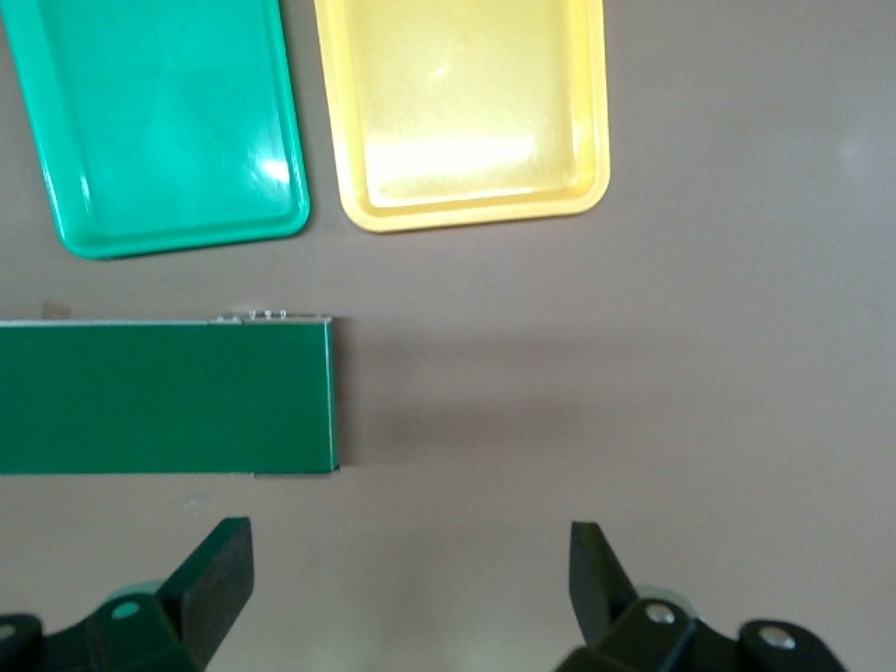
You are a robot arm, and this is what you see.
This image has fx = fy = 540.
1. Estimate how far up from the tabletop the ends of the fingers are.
42.0 cm
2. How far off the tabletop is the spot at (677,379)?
0.0 cm
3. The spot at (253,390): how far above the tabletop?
6.6 cm
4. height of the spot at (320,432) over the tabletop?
6.6 cm
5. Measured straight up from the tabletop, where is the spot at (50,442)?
7.1 cm
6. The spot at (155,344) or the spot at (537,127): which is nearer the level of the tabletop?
The spot at (537,127)
